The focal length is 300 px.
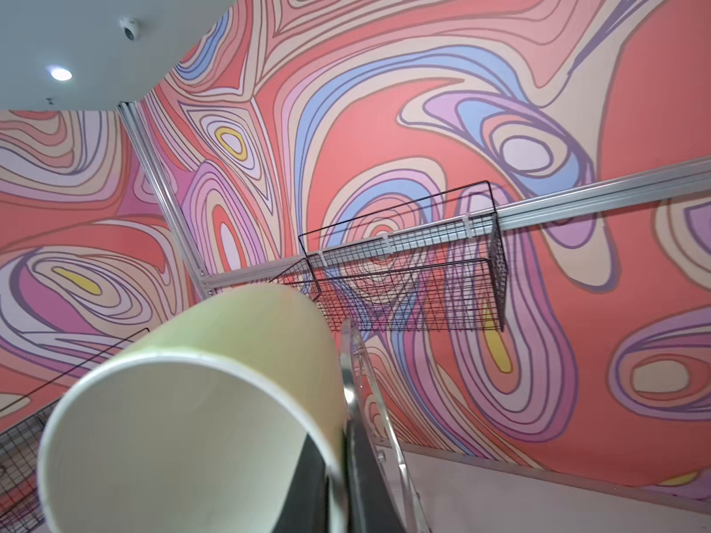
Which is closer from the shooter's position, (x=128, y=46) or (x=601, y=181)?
(x=601, y=181)

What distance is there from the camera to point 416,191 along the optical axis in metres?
0.53

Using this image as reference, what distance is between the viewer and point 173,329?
0.08 meters

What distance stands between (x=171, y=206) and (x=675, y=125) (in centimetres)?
99.5

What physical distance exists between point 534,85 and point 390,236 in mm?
272

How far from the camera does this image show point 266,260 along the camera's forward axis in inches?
29.49

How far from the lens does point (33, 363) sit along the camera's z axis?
1.796 ft

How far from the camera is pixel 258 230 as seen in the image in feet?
2.39

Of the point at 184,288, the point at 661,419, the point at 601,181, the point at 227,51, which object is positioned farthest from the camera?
the point at 184,288

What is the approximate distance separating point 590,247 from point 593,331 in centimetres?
12.4

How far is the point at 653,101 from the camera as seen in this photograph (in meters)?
0.37

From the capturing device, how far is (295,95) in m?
0.57

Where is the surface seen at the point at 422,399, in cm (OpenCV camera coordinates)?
(14.3, 27.4, 67.0)

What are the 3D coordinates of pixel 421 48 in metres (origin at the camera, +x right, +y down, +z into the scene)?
(0.097, -0.310, 0.461)

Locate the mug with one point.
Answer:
[199,415]

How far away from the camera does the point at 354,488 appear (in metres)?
0.07

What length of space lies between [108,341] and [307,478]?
2.738ft

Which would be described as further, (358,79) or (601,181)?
(358,79)
